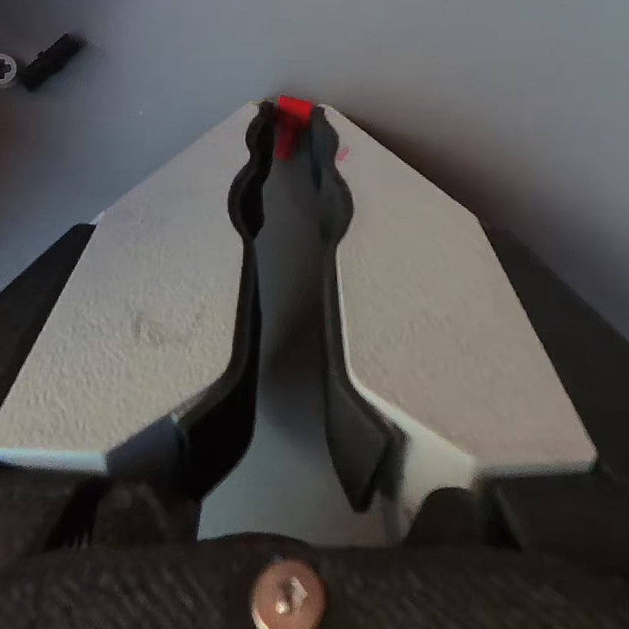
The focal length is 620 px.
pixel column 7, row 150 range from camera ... 0.136 meters
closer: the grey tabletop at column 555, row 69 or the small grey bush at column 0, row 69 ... the small grey bush
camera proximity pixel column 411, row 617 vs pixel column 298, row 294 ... pixel column 411, row 617
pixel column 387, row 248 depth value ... 0.092 meters
